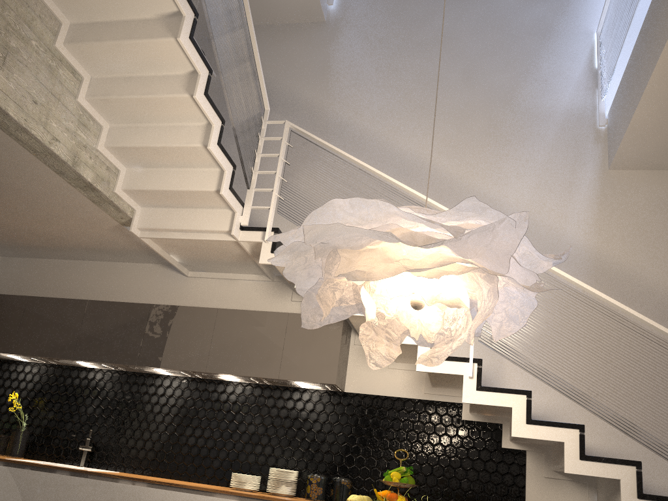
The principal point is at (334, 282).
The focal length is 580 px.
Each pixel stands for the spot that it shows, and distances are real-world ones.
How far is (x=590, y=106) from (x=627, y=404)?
9.41 ft

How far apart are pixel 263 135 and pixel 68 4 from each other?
154 cm

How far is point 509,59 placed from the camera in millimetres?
5343

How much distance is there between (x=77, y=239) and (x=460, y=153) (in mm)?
3434

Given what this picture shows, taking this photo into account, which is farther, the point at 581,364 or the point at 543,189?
the point at 543,189

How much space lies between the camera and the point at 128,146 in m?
3.92

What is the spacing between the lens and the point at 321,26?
5.94 meters

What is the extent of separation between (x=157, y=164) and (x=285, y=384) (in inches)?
75.5

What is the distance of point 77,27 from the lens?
3550 mm

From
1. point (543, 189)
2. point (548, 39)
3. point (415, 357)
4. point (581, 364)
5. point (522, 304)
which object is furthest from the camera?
point (548, 39)

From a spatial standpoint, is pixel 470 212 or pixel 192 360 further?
pixel 192 360

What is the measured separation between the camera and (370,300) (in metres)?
1.99

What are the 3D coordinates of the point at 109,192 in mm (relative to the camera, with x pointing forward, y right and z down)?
(4084, -1584, -633)

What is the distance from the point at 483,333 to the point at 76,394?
3.57m

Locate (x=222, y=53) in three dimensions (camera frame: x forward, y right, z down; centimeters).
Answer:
(370, -72, -147)

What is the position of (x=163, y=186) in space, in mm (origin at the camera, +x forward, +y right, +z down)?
(4103, -1212, -678)

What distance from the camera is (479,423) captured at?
430 centimetres

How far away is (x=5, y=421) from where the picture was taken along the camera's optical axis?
512 cm

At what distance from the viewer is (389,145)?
17.4 ft

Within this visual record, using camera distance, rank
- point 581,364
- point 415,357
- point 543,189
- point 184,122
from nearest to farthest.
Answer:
point 581,364, point 184,122, point 415,357, point 543,189

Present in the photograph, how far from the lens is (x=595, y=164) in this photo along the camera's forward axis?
483 centimetres

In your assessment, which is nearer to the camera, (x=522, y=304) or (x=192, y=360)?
(x=522, y=304)

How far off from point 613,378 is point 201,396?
3.12 m
